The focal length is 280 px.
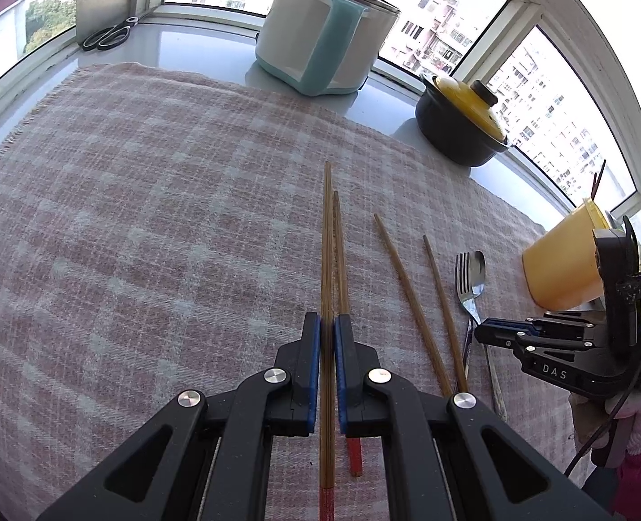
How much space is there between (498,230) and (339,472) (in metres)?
0.35

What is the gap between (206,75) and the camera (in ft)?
0.85

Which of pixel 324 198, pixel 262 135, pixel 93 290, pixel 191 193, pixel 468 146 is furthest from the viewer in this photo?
pixel 468 146

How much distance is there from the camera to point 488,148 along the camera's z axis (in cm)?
32.2

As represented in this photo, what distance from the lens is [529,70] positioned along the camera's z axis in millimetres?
357

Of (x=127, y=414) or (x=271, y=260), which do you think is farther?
(x=271, y=260)

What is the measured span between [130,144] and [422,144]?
0.36 meters

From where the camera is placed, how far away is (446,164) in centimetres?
35.6

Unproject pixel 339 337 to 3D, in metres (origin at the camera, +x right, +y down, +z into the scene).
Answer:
(0.007, 0.030, 0.104)

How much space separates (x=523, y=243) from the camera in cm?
35.0

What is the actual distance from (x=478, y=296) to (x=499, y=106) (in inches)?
20.13

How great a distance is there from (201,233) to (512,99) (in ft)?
2.22

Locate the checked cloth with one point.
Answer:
(145, 238)

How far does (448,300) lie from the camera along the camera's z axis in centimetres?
23.3

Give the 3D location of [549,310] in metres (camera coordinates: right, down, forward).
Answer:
(0.337, 0.078, 0.300)

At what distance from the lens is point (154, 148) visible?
0.19m

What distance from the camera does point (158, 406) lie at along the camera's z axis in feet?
0.39

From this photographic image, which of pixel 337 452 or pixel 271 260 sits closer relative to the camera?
pixel 337 452
